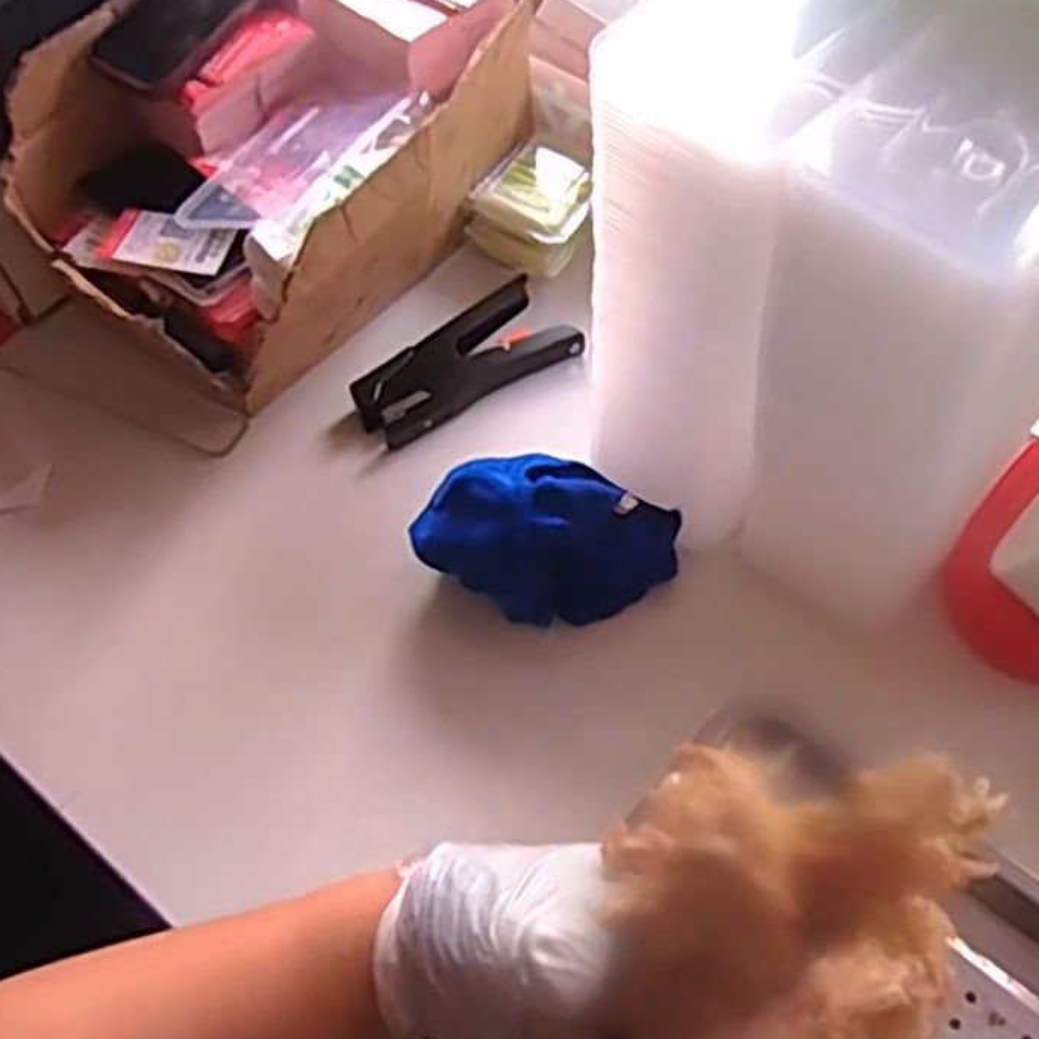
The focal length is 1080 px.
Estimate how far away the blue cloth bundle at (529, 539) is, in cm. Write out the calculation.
Edge pixels: (409, 539), (678, 539)
True size ≈ 17.2 cm
Size in pixels = 678 - 409 = 269 px
Distance = focal length * true size / size in pixels = 1080 * 17.2 / 269 = 69.1 cm
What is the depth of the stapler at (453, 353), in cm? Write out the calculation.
Edge pixels: (363, 431), (565, 325)
True size ≈ 17.2 cm
Size in pixels = sqrt((565 - 363)^2 + (431 - 325)^2) = 228 px
Distance = focal length * true size / size in pixels = 1080 * 17.2 / 228 = 81.5 cm
